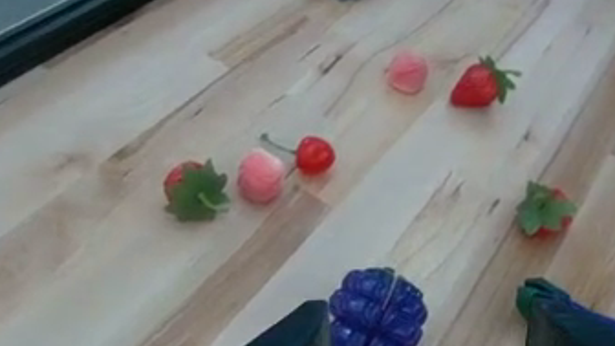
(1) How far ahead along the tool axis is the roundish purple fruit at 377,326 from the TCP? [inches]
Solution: 6.1 inches
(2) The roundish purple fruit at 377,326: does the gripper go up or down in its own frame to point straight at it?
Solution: down
